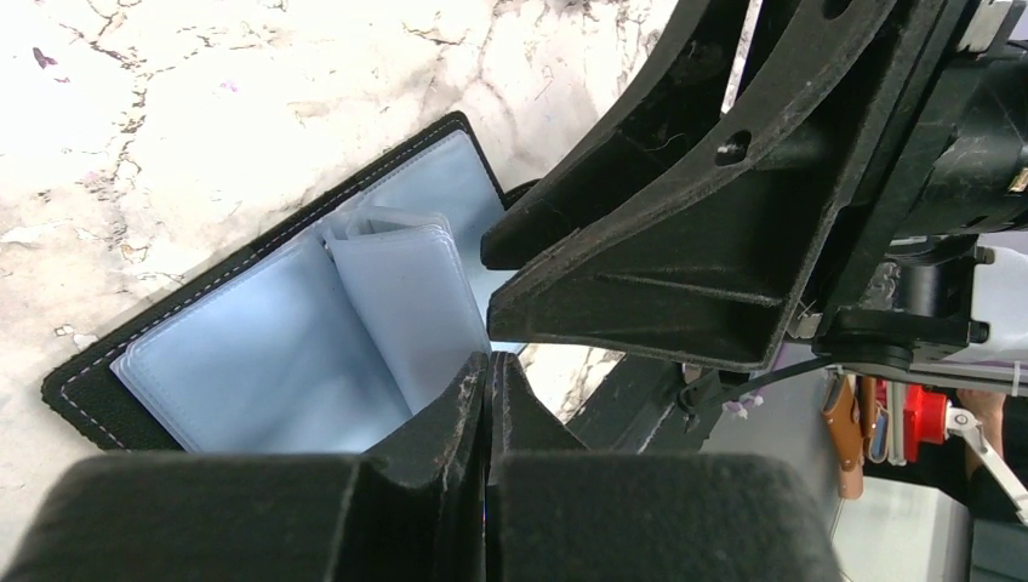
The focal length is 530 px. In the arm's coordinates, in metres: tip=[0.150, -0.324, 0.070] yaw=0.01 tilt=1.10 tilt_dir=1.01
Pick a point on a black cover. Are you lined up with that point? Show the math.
Black cover: at (87, 397)
Going straight down, the gripper lands at: (389, 348)
Error right in the image ~ -0.084 m
Error up in the image ~ -0.004 m
Image right, in the arm's axes = (cos(yaw), sin(yaw)) = (cos(0.01), sin(0.01)) = (1.000, 0.010)
Image up, in the arm's axes = (-sin(yaw), cos(yaw)) = (-0.010, 1.000)
Move = error right * image right + error up * image up = -0.084 * (1.000, 0.010) + (-0.004) * (-0.010, 1.000) = (-0.084, -0.005) m
New position = tip + move = (0.150, -0.324) + (-0.084, -0.005) = (0.066, -0.329) m
Length of the move = sqrt((-0.084)**2 + (-0.005)**2) = 0.084 m
Lined up (within 0.02 m)? 0.084 >= 0.02, so no
